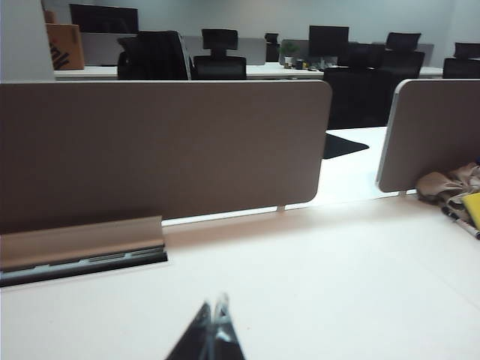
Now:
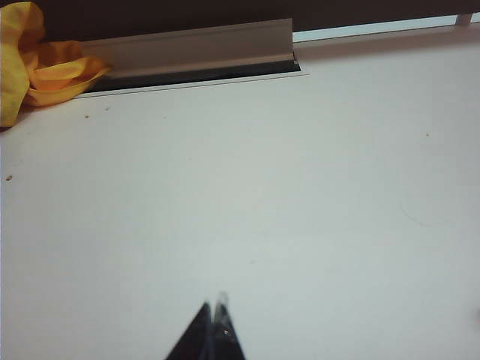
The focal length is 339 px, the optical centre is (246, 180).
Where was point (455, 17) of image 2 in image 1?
[276, 207]
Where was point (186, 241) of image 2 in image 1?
out of view
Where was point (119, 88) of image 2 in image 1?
[5, 284]
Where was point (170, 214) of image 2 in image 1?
out of view
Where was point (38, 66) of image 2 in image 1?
out of view
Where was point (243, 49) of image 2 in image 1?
[122, 237]
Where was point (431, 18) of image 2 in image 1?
[260, 207]
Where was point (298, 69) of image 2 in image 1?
[165, 259]
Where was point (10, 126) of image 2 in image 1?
out of view
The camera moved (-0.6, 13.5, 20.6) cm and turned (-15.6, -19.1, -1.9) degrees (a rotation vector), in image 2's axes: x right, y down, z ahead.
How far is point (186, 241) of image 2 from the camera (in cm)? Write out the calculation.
Same point in image 1: out of view, so can't triangulate
Depth by eye ≈ 27.7 cm
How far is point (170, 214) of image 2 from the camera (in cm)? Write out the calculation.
Same point in image 1: out of view, so can't triangulate
Depth by eye ≈ 30.4 cm
